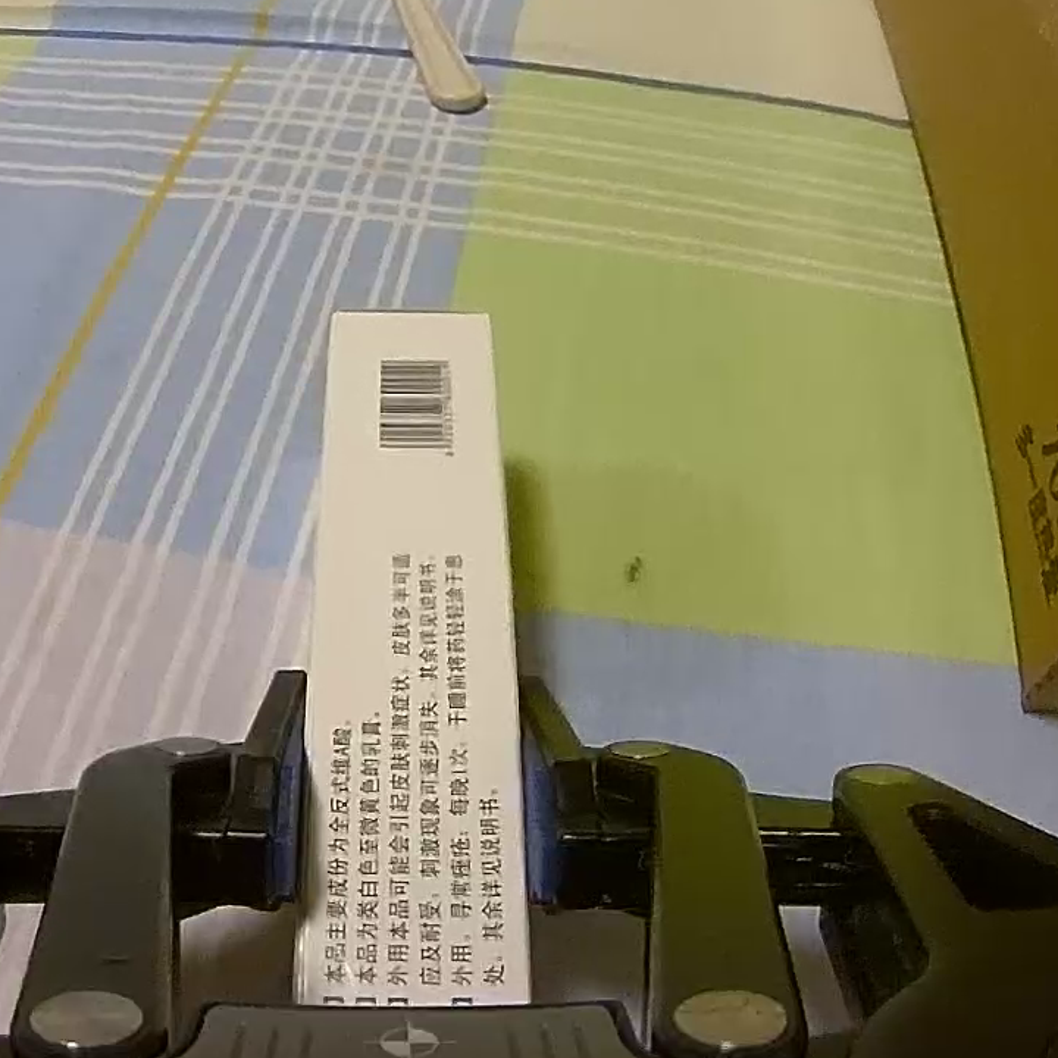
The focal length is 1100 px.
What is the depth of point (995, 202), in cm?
21.1
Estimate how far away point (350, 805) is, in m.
0.112
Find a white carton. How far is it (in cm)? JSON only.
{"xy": [413, 745], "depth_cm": 11.6}
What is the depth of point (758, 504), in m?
0.200
